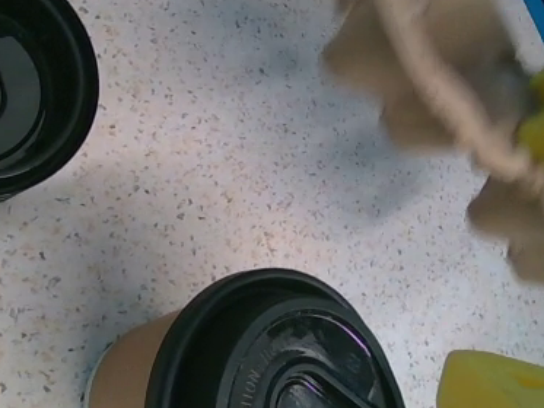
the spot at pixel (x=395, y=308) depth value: 36 cm
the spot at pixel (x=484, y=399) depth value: 9 cm
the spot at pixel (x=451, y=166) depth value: 44 cm
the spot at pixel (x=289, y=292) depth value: 19 cm
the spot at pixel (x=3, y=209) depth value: 22 cm
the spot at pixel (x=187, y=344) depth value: 16 cm
